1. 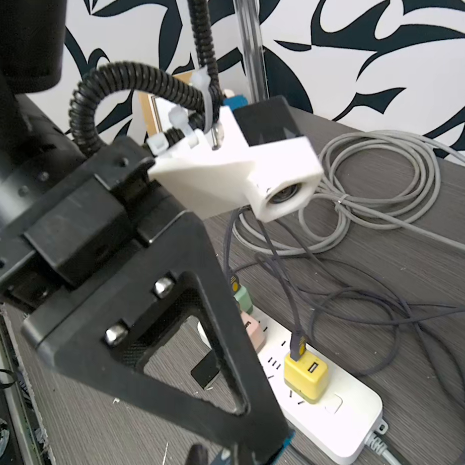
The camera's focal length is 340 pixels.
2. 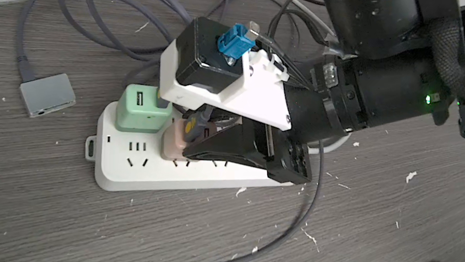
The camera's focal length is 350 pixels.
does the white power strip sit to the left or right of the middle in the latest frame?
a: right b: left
b
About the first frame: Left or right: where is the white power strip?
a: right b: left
a
